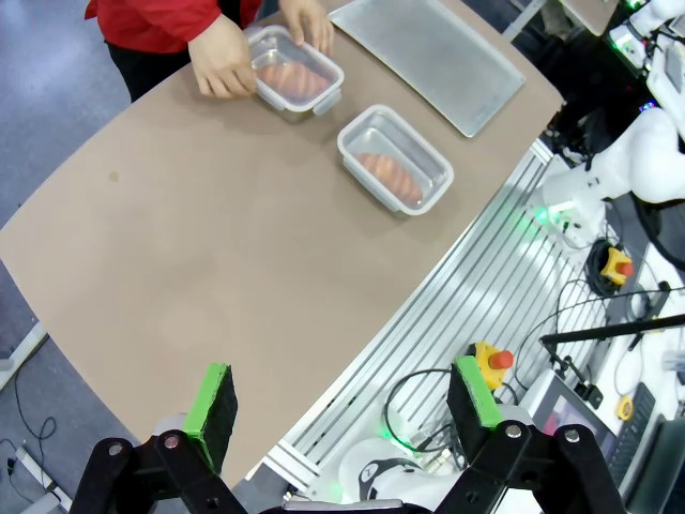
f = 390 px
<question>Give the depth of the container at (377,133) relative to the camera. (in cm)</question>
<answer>About 68.5 centimeters.</answer>
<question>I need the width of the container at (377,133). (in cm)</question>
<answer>That'd be about 19.5 centimeters.</answer>
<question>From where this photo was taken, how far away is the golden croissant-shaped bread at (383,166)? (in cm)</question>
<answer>I'd estimate 63.5 centimeters.</answer>
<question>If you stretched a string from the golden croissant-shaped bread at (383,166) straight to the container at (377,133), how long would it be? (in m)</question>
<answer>Around 0.092 meters.</answer>
